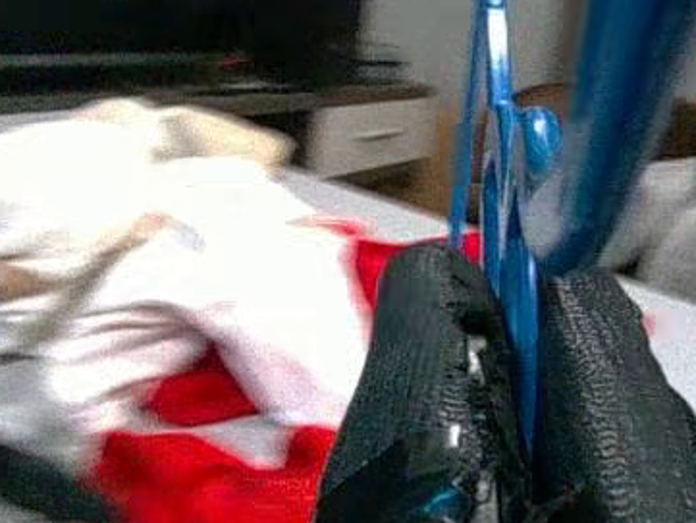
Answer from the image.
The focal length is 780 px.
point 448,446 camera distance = 6 centimetres
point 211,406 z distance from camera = 45 centimetres
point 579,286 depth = 8 centimetres
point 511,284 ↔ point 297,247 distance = 40 centimetres
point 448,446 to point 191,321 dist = 40 centimetres
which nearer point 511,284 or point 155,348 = Point 511,284
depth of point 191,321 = 45 centimetres
